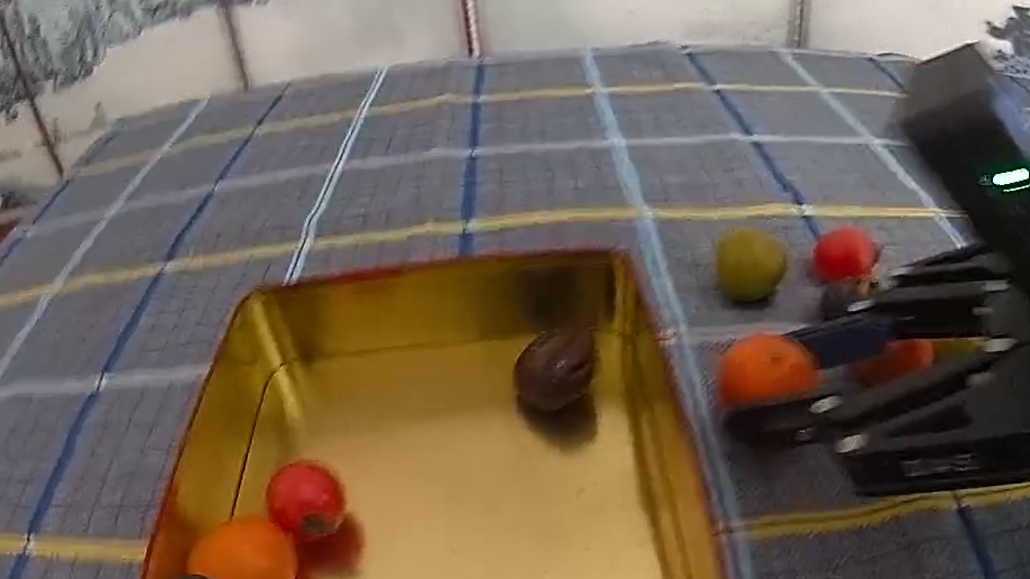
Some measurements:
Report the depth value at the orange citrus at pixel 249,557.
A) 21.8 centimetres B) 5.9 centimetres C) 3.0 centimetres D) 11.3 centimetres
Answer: A)
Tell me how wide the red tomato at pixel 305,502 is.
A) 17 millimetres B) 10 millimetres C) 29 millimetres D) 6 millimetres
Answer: C)
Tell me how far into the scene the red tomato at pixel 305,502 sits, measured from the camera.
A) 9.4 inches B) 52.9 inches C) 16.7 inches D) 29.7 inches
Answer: A)
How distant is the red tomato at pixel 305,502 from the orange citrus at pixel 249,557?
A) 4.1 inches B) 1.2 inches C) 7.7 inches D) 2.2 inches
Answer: B)
